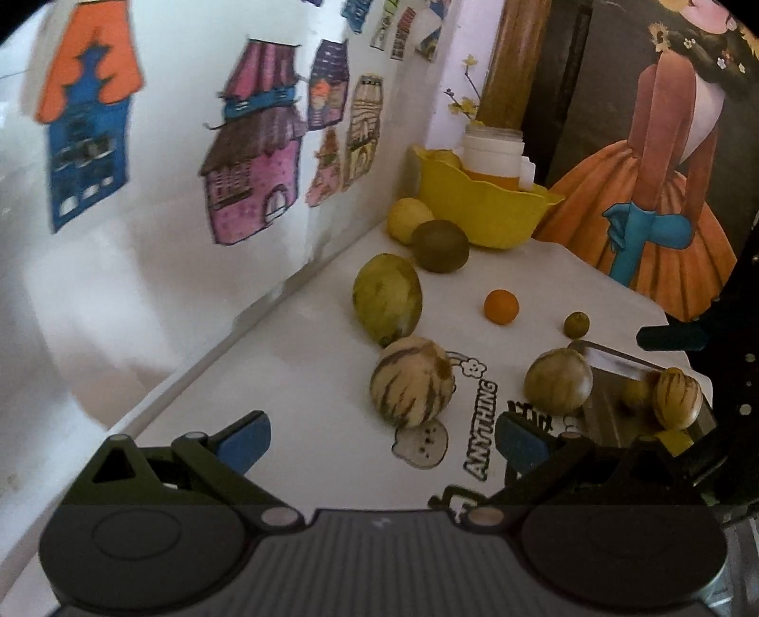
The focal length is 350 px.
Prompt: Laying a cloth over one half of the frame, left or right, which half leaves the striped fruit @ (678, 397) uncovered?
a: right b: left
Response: b

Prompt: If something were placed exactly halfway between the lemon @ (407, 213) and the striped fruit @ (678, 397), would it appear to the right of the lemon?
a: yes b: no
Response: a

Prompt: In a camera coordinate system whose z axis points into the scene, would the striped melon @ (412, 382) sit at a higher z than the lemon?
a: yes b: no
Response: b

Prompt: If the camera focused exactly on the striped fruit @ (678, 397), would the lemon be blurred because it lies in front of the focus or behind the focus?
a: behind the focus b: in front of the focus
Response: a

